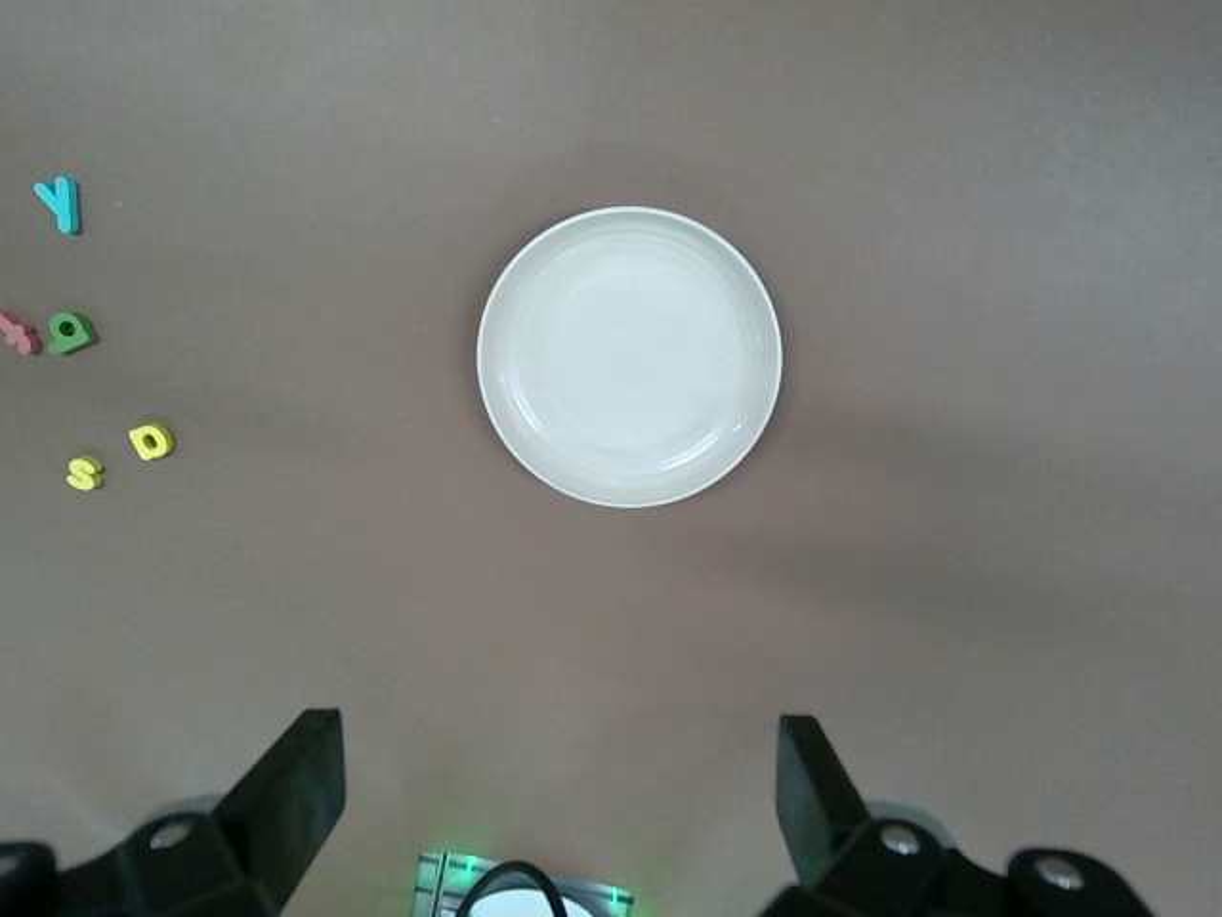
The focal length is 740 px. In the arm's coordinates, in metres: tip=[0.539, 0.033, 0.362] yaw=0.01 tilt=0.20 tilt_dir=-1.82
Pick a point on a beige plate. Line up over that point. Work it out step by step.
Beige plate: pixel (629, 360)
Going straight down, the gripper lands at: (622, 389)
Error right in the picture ≈ 0.005 m
Error up in the picture ≈ 0.020 m
Picture right, in the arm's axes = (cos(yaw), sin(yaw)) = (cos(0.01), sin(0.01)) = (1.000, 0.010)
Picture up, in the arm's axes = (-sin(yaw), cos(yaw)) = (-0.010, 1.000)
Move = error right × picture right + error up × picture up = 0.005 × (1.000, 0.010) + 0.020 × (-0.010, 1.000) = (0.005, 0.020) m
Target = tip + move = (0.539, 0.033) + (0.005, 0.020) = (0.544, 0.053) m
Distance to move = √(0.005² + 0.020²) = 0.021 m
Lined up before moving (within 0.02 m)? 0.021 ≥ 0.02, so no
